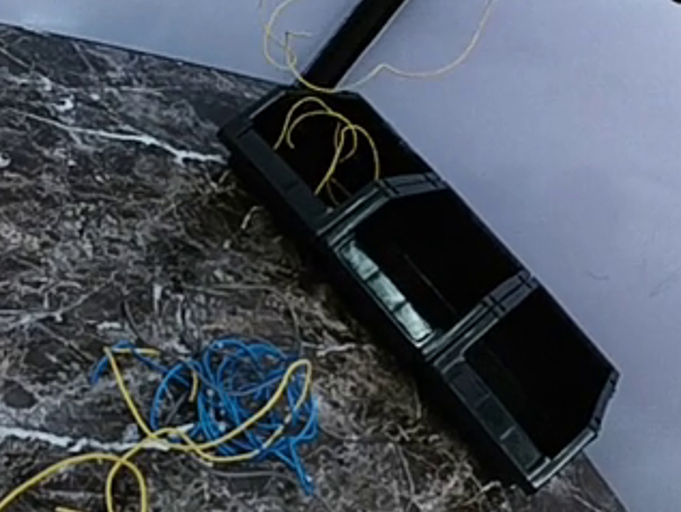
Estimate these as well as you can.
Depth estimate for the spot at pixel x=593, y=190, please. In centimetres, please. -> 73.4
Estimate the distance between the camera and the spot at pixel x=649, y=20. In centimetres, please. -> 69.2
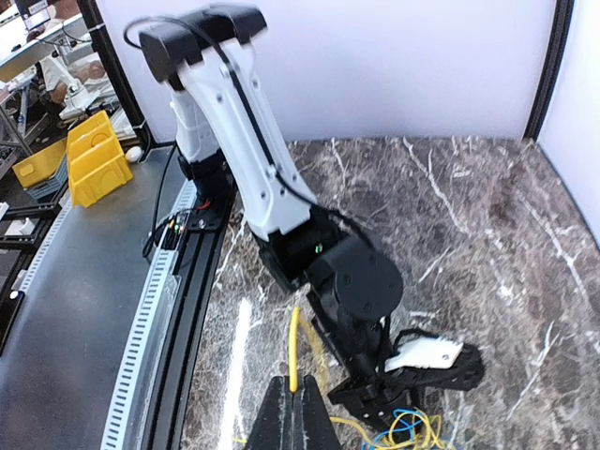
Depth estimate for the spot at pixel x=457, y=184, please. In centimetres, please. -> 56.1
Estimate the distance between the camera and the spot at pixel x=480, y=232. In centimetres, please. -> 48.3
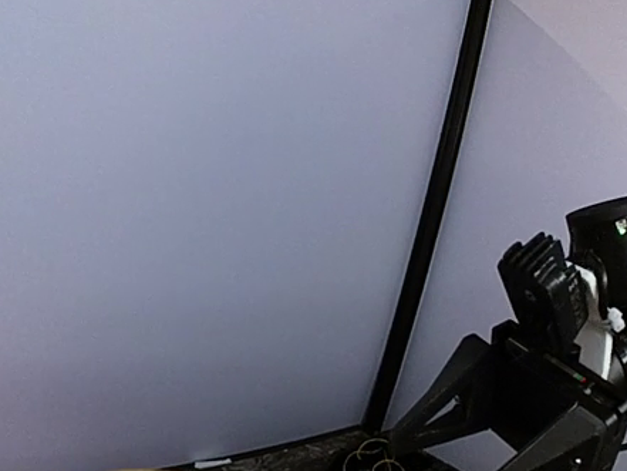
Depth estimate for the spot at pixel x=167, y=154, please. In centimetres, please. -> 58.1
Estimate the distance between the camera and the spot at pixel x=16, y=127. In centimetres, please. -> 45.8
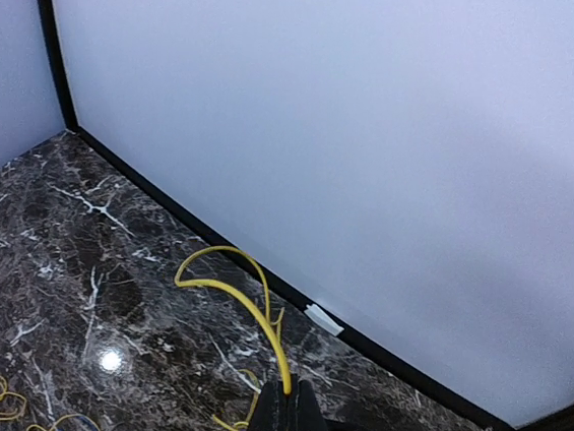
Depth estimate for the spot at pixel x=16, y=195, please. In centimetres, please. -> 59.1
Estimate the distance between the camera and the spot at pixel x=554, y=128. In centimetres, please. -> 20.5
